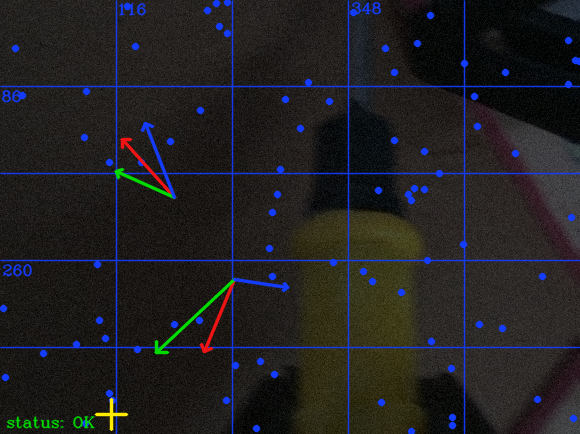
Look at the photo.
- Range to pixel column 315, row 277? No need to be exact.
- 3 inches
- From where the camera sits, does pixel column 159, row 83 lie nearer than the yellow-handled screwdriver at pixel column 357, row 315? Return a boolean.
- False
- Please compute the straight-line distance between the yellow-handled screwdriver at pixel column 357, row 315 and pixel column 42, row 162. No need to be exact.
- 2 inches
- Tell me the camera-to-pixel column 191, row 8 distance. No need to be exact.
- 5 inches
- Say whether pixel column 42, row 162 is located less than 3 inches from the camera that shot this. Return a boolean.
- False
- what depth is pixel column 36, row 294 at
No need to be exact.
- 4 inches
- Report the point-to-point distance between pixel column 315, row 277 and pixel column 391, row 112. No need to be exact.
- 2 inches
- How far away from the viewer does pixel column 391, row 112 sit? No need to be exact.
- 5 inches
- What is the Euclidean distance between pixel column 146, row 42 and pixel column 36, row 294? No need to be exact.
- 2 inches
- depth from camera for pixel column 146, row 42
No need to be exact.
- 4 inches
